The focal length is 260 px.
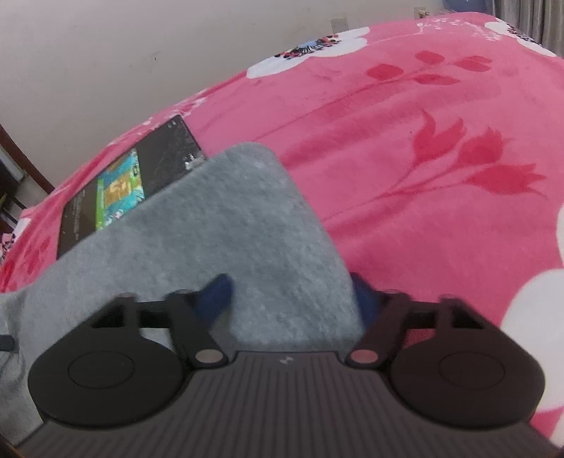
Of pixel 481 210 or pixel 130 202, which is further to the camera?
pixel 130 202

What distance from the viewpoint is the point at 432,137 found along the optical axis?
0.181m

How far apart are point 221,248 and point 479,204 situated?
0.534 ft

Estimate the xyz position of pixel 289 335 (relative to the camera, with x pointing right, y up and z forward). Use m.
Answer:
(0.001, -0.046, 0.117)

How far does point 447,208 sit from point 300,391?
0.472 feet

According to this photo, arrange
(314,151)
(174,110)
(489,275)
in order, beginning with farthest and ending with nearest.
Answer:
(174,110), (314,151), (489,275)

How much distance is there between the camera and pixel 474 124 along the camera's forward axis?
177 mm

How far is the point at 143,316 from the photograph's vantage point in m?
0.082

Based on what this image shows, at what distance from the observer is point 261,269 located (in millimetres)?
133

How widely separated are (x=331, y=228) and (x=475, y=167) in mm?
121

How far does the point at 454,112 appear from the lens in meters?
0.192

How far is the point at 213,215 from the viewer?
0.147 m

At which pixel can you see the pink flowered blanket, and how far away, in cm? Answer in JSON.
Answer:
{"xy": [423, 169], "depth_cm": 16.5}

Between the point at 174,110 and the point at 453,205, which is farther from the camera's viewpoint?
the point at 174,110

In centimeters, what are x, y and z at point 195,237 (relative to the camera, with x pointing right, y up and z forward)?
(-5.3, -0.1, 14.5)

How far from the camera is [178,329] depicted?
7.1cm

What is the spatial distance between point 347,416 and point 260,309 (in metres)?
0.088

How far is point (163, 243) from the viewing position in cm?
15.1

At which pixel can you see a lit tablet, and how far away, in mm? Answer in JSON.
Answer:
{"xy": [116, 190], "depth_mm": 259}
